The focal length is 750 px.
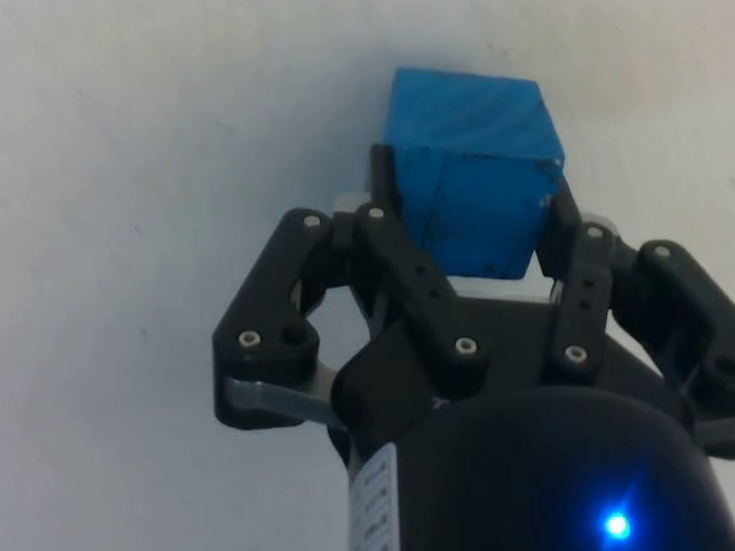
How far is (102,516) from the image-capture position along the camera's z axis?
52.3 cm

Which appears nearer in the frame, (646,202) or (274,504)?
(646,202)

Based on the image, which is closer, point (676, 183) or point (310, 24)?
point (310, 24)

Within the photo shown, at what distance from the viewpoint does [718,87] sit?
1.045ft

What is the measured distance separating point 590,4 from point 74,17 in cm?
19.6

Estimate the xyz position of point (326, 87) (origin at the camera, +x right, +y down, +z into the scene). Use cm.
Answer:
(-1.7, -7.7, 31.1)

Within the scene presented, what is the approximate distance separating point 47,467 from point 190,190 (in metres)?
0.244

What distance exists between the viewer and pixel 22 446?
18.31 inches

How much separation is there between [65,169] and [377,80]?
0.466 ft

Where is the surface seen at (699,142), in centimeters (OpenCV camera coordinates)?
(14.7, -5.9, 33.6)

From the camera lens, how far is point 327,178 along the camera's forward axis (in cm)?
34.1

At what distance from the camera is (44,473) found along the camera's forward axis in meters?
0.486

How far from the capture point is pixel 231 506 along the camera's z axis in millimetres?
520

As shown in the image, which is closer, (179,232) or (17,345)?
(179,232)

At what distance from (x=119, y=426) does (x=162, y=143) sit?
0.675ft

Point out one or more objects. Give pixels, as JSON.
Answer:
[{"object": "blue cube", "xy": [477, 168]}]

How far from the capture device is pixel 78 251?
36.5 cm

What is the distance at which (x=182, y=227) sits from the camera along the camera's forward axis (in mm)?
357
